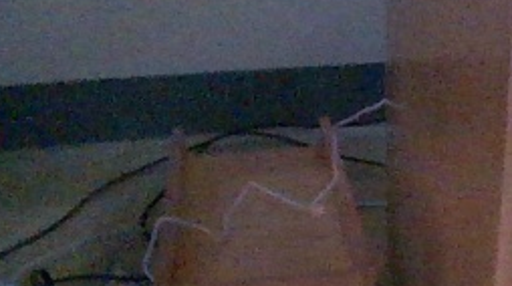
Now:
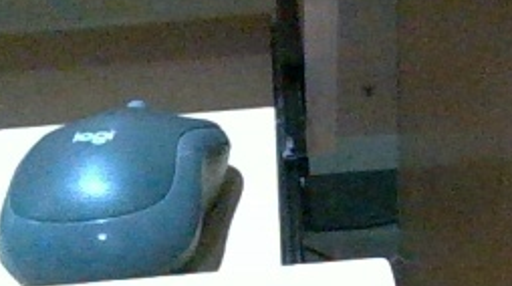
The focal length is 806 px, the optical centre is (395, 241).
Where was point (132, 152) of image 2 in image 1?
moved
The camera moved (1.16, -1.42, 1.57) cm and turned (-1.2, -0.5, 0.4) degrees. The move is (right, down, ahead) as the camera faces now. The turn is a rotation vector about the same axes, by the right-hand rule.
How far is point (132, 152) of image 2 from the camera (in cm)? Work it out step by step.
Same point in image 1: it moved, so can't triangulate
Depth by eye ~ 22.3 cm
